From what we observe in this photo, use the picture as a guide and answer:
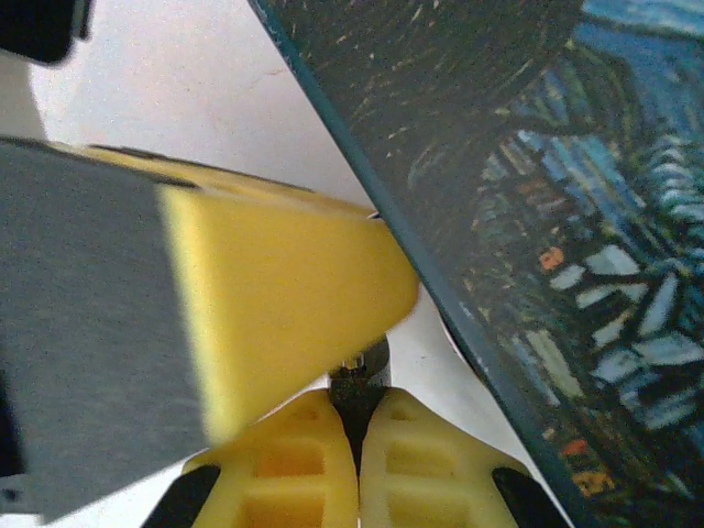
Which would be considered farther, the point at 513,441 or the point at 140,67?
the point at 140,67

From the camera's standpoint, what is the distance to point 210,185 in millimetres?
58

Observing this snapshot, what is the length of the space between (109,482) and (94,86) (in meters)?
0.269

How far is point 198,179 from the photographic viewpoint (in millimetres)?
63

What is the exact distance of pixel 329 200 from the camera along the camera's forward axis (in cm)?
8.9

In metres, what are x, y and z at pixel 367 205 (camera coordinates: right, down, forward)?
(0.006, -0.020, 0.150)

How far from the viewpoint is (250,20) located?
0.190m

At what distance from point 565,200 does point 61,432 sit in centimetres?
7.3

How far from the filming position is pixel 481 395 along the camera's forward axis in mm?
126

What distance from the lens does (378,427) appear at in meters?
0.076

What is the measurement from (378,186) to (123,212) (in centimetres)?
3.3

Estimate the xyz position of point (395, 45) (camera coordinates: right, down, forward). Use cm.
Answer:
(0.6, -3.1, 6.1)

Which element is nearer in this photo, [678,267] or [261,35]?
[678,267]

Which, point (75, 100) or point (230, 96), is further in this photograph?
point (75, 100)

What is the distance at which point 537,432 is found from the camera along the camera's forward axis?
0.051 meters

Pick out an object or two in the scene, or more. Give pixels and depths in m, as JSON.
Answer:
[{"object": "tin", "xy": [572, 198], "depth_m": 0.049}]

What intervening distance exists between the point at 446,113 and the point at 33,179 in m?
0.054

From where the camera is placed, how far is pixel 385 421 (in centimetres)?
7.8
